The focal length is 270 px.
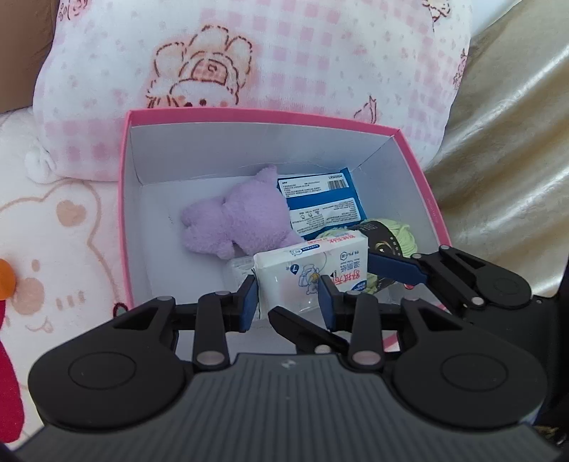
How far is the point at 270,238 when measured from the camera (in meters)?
0.232

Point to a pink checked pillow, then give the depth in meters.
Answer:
(284, 70), 0.244 meters

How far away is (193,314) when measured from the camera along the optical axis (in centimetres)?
9.0

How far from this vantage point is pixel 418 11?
0.240 m

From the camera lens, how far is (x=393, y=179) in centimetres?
30.5

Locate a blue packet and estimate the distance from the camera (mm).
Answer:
(320, 202), 306 mm

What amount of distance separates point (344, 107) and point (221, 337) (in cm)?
29.1

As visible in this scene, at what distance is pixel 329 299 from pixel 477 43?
29.28 inches

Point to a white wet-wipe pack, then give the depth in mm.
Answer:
(312, 269), 156 mm

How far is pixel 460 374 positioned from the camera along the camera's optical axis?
0.152 ft

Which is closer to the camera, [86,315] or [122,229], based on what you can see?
[122,229]

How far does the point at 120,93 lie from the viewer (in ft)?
0.592

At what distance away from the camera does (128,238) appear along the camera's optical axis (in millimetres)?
141

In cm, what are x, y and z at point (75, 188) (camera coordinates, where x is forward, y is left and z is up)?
(20.8, 21.9, 3.1)

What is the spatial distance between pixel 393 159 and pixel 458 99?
414mm

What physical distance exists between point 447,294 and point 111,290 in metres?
0.266

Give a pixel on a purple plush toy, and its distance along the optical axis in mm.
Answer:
[242,216], 233 mm

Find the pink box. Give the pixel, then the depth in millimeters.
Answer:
(124, 199), 138 millimeters

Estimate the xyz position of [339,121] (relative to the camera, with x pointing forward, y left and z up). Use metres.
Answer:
(0.243, -0.051, 0.096)

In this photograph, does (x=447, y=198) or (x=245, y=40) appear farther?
(x=447, y=198)

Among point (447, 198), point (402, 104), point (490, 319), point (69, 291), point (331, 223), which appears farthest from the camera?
point (447, 198)

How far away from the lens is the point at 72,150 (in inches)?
7.25
